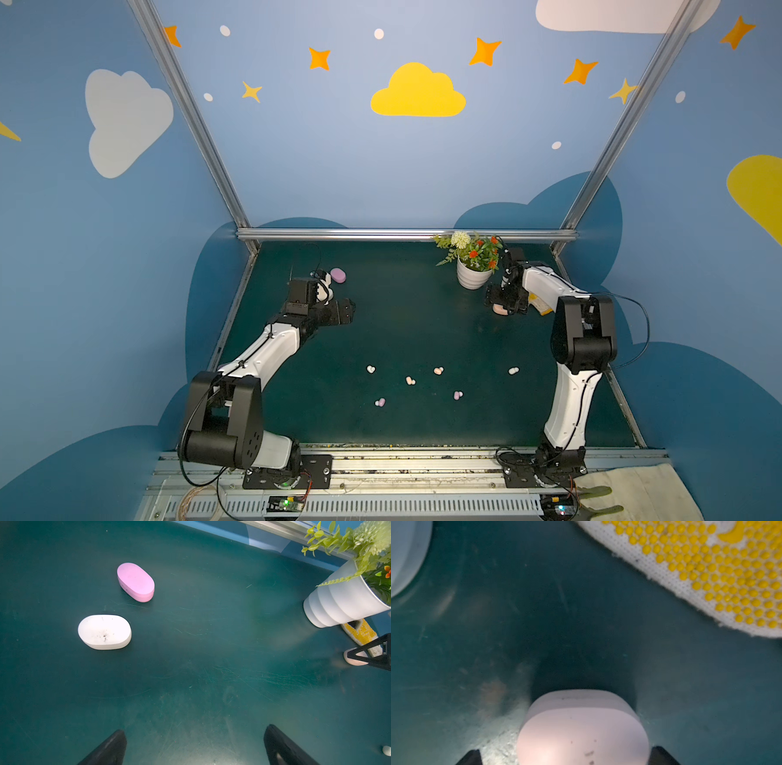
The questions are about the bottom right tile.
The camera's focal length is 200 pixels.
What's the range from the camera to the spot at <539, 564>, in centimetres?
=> 9.2 cm, roughly.
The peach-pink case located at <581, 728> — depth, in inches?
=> Depth: 3.4 in.
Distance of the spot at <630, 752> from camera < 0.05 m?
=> no
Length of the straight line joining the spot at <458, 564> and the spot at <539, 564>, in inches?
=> It comes to 1.5 in.
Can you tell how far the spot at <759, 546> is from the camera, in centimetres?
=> Approximately 9.3 cm.
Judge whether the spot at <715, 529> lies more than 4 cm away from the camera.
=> yes
